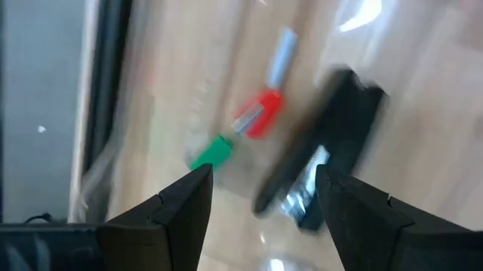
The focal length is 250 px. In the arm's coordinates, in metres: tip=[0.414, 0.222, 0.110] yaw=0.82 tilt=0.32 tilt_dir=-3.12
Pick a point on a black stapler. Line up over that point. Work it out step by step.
Black stapler: at (324, 147)
Where the gripper would land: (279, 153)
Error right in the picture ≈ 0.031 m
Error up in the picture ≈ 0.006 m
Picture right, in the arm's axes = (cos(yaw), sin(yaw)) = (cos(0.82), sin(0.82)) = (0.682, 0.731)
Picture up, in the arm's axes = (-sin(yaw), cos(yaw)) = (-0.731, 0.682)
Move = error right × picture right + error up × picture up = 0.031 × (0.682, 0.731) + 0.006 × (-0.731, 0.682) = (0.017, 0.027) m
New position = tip + move = (0.414, 0.222) + (0.017, 0.027) = (0.431, 0.249) m
Length of the move = √(0.017² + 0.027²) = 0.032 m
Lined up before the move (within 0.02 m)? 0.032 ≥ 0.02, so no
